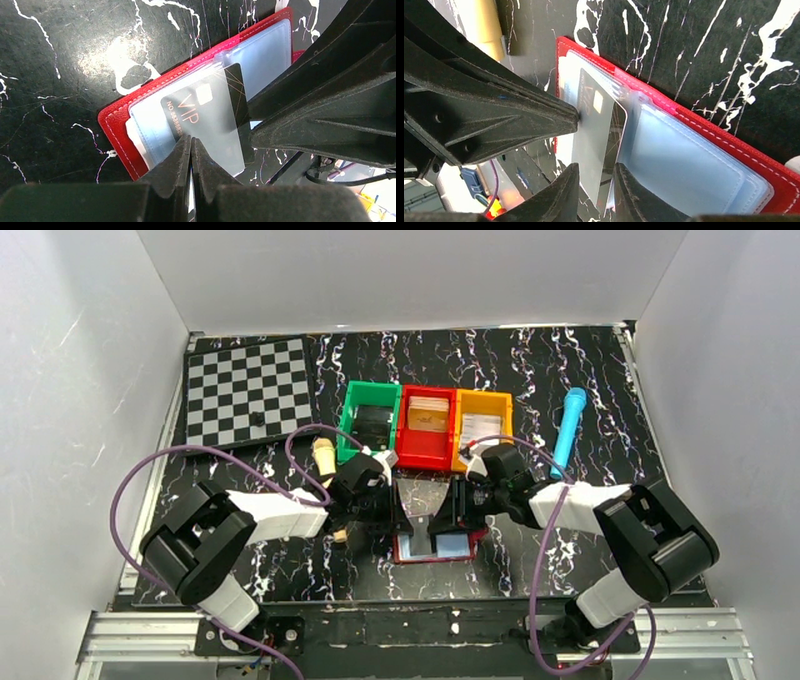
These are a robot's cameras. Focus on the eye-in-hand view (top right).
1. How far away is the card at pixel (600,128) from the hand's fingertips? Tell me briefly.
My estimate: 24 mm.
